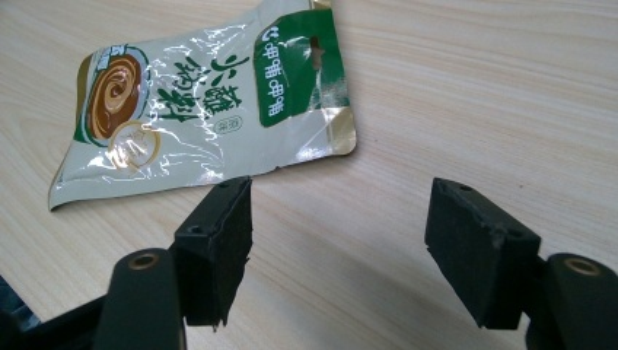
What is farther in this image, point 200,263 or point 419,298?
point 419,298

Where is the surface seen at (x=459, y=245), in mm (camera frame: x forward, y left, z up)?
(80, -39, -18)

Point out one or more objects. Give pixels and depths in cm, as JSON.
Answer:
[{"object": "packet", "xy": [212, 102], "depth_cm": 17.9}]

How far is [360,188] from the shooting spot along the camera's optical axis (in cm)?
14.8

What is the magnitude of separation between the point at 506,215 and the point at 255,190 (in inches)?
4.47

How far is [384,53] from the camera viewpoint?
180mm

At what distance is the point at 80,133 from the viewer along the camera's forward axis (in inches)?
7.13

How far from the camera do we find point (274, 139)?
0.162 m

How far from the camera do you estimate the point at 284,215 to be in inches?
5.95

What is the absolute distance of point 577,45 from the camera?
0.155 meters

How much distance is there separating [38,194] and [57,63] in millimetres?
123

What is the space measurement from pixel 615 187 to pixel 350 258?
0.109 metres

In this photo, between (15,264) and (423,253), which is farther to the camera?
(15,264)

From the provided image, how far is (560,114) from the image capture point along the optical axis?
142 millimetres

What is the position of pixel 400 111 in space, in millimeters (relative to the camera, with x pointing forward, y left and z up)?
(161, -47, 33)

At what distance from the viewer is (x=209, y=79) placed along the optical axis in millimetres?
187

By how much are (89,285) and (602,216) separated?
0.755ft

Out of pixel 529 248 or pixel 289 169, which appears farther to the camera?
pixel 289 169
